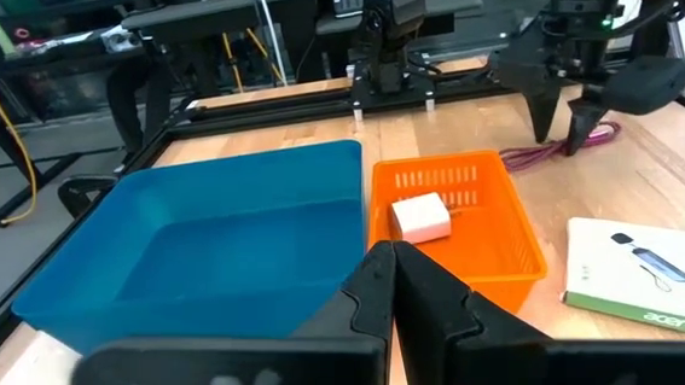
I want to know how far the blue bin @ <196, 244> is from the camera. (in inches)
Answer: Approximately 16.0 in.
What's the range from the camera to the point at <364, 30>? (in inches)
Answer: Approximately 21.2 in.
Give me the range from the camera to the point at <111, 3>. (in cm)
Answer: Approximately 288.2 cm.
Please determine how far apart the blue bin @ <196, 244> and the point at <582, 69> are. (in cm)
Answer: Approximately 41.9 cm.
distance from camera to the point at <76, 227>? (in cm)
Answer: Approximately 44.2 cm.
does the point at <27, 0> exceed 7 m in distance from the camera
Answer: No.
